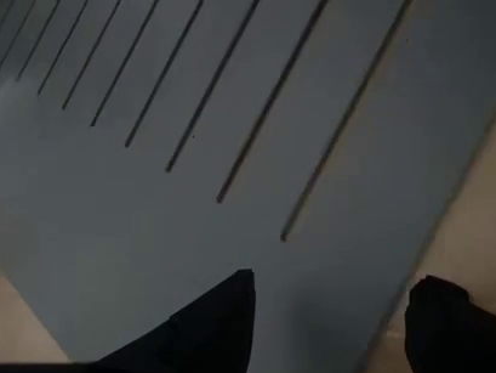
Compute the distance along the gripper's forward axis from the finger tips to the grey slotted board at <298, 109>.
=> 2 inches
